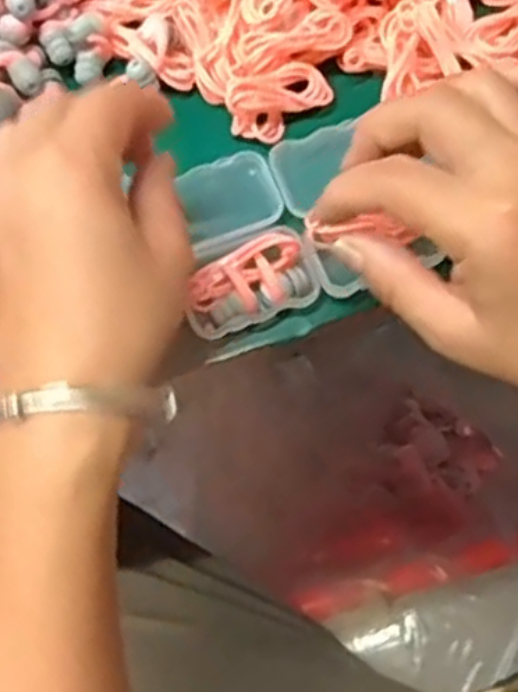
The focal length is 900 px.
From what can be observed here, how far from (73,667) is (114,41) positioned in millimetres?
280

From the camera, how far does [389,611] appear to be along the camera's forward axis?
1.810ft

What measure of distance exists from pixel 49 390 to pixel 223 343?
112 mm

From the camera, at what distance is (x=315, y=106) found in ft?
1.326

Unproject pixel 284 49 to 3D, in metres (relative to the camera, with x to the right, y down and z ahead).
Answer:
(0.011, -0.128, 0.395)

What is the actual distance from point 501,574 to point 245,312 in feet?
0.975

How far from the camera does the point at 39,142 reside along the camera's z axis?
279 millimetres

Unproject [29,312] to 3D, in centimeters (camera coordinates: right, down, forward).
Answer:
(-7.1, -1.0, 27.8)

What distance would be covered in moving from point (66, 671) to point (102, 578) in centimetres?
2.8

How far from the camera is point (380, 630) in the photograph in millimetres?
542

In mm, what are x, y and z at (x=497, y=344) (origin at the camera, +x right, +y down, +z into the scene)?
(81, 0, 303)

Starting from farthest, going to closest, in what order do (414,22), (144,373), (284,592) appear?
(284,592) → (414,22) → (144,373)

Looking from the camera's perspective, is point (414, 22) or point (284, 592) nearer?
point (414, 22)

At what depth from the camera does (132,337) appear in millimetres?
281

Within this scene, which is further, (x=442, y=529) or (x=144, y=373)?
(x=442, y=529)

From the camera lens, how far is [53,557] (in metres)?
0.260

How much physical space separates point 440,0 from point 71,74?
6.73 inches

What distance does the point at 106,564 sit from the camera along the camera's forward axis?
0.889 ft

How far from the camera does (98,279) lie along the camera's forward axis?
0.278 meters

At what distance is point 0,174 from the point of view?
28.3cm

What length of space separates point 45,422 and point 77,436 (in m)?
0.011

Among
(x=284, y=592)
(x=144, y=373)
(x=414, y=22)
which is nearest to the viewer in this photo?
(x=144, y=373)

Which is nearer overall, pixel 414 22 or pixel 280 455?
pixel 414 22
